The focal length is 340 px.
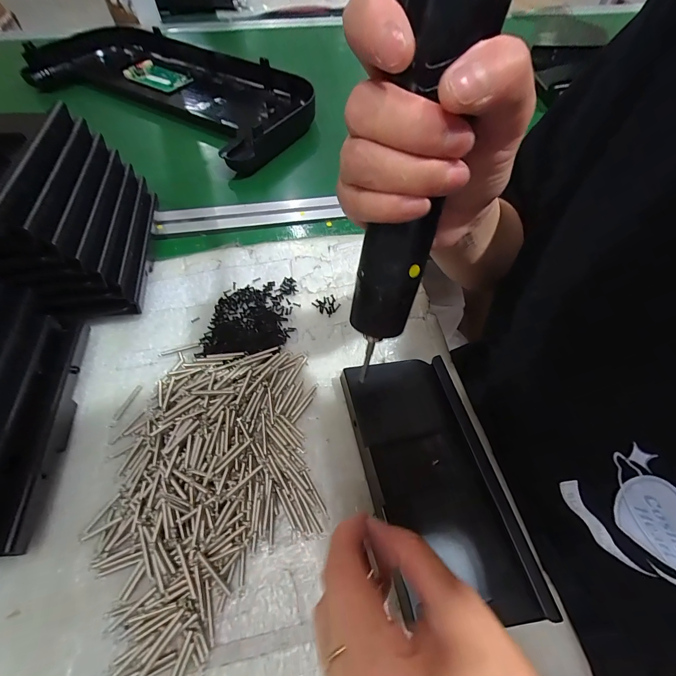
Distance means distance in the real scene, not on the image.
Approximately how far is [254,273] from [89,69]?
0.560 meters

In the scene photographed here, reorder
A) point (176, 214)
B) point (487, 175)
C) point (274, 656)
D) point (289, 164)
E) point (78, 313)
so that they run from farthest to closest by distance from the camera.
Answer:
point (289, 164)
point (176, 214)
point (78, 313)
point (274, 656)
point (487, 175)

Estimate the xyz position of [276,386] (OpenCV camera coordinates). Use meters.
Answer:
(-0.051, 0.040, 0.279)

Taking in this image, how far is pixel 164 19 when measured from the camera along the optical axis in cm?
73.7

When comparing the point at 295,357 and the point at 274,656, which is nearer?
the point at 274,656

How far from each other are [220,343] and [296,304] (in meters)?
0.080

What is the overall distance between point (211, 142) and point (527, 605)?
59.2cm

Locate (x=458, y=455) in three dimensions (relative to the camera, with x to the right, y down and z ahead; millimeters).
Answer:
(86, 84, 240)

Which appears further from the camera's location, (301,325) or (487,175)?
(301,325)

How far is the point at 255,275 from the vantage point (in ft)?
1.139

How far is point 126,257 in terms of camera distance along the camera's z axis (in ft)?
1.009

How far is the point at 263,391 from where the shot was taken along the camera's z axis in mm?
270

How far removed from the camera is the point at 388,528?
167 millimetres

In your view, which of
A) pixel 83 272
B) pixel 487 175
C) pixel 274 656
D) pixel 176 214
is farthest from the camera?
pixel 176 214

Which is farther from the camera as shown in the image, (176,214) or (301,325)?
(176,214)

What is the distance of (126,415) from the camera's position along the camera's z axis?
10.46 inches

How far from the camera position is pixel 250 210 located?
0.411 metres

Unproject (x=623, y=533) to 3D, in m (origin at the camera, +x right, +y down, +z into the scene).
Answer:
(0.147, 0.101, 0.174)

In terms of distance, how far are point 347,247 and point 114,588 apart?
33.3 centimetres

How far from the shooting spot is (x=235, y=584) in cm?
20.8

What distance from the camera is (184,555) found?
0.683 feet

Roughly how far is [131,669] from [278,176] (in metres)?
0.492

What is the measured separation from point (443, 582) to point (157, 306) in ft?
1.020
